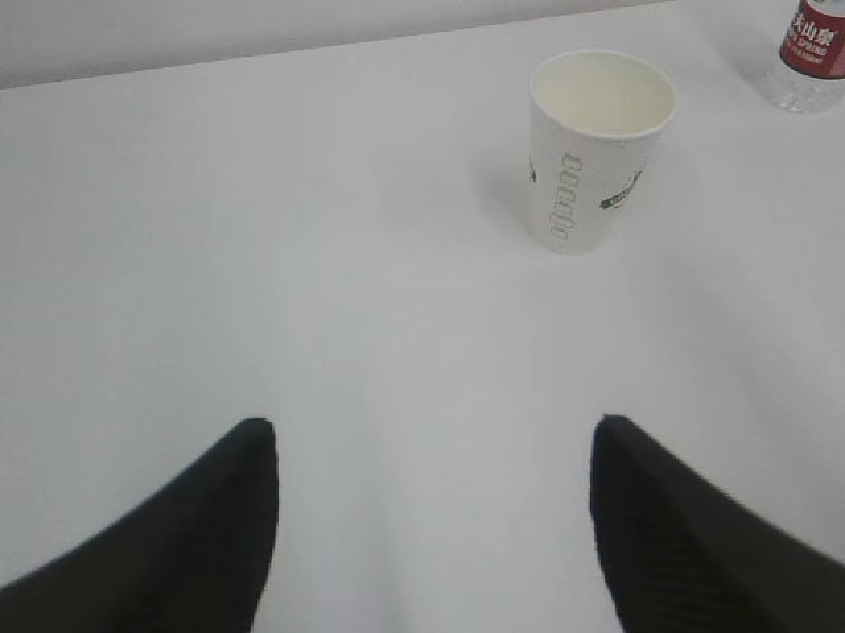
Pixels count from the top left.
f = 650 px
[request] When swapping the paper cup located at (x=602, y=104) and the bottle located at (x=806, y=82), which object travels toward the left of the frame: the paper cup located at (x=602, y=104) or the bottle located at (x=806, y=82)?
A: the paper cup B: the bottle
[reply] B
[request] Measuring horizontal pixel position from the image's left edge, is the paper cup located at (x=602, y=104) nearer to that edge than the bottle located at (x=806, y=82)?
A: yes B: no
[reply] A
